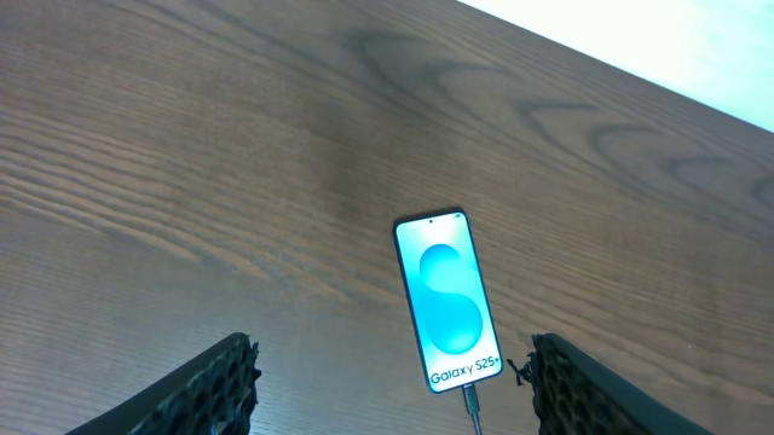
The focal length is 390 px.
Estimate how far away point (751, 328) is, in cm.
44.8
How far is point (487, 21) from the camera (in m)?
0.45
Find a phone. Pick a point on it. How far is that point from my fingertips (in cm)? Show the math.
Where the fingertips would meet: at (386, 357), depth ~ 9.5 cm
Phone: at (457, 343), depth ~ 35.8 cm
Forward = object depth - fingertip depth = 35.8 - 9.5 = 26.3 cm
Right of the fingertips ~ 6.2 cm
Down from the fingertips ~ 8.1 cm
Straight-line distance = sqrt(forward**2 + right**2 + down**2) = sqrt(26.3**2 + 6.2**2 + 8.1**2) = 28.2 cm
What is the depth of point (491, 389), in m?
0.37
